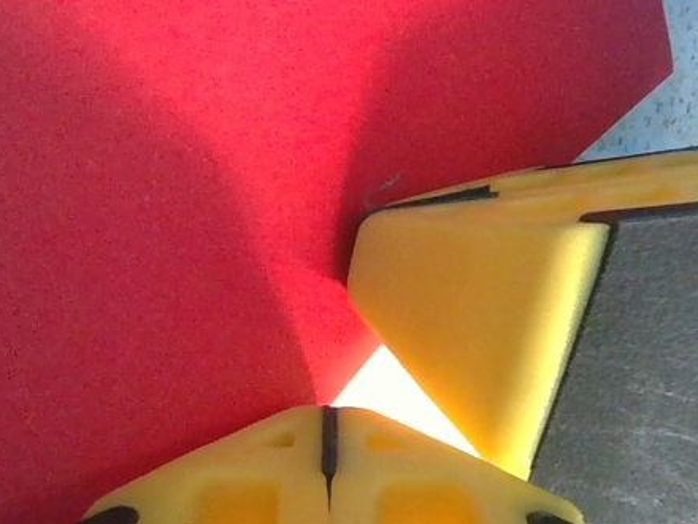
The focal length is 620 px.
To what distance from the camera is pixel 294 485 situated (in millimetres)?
71

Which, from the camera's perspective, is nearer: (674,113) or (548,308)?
(548,308)

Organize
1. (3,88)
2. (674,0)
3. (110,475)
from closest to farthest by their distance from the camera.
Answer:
1. (3,88)
2. (110,475)
3. (674,0)

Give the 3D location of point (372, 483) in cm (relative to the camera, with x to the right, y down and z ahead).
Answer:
(0.2, 2.5, 7.1)

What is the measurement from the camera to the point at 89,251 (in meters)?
0.08

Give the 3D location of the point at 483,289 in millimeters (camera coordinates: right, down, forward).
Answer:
(17, 3, 79)

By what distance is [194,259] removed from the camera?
85 millimetres

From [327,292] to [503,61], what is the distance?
54 millimetres

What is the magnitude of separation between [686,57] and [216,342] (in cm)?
13.5

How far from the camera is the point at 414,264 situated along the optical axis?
0.09 m

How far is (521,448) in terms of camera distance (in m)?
0.08

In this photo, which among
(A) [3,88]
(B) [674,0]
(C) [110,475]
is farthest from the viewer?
(B) [674,0]

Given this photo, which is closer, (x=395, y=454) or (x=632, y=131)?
(x=395, y=454)

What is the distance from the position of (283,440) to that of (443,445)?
2.0cm

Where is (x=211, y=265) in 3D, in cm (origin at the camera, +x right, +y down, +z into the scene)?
(-1.9, 0.0, 8.7)

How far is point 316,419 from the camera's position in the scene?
0.09 metres

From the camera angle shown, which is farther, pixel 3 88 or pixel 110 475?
pixel 110 475

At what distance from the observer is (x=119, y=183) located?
7.6 centimetres

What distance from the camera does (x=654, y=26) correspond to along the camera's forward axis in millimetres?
140

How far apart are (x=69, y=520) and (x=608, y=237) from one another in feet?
0.25

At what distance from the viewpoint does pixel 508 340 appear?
77mm

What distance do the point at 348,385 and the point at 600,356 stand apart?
0.05 meters
